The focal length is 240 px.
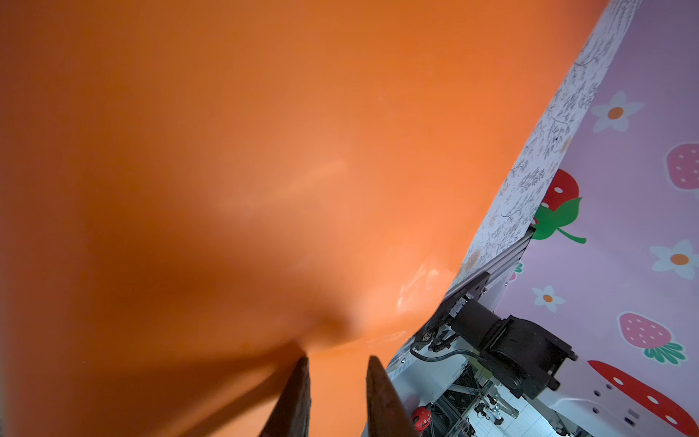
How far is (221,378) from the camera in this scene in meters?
0.08

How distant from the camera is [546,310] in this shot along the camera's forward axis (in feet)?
1.99

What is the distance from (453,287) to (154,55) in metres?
0.45

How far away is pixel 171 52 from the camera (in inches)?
1.55

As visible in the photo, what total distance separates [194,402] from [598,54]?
1.781 feet

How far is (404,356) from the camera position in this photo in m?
0.39

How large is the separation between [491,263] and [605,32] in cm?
34.6

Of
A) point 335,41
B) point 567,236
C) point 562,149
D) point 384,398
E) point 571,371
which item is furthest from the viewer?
point 567,236

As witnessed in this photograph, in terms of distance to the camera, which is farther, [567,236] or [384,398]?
[567,236]

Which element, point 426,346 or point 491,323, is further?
point 426,346

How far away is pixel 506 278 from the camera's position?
0.62 meters

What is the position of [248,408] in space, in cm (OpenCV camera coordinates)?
(-3.3, 6.0, 8.8)

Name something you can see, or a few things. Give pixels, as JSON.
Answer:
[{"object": "paper", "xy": [264, 151]}]

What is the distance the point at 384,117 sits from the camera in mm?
57

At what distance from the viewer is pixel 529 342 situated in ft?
1.10

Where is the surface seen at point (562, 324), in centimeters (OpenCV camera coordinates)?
(53.7, 21.3, 58.4)

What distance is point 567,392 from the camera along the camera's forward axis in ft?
0.96

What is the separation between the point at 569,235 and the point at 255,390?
69.4 centimetres
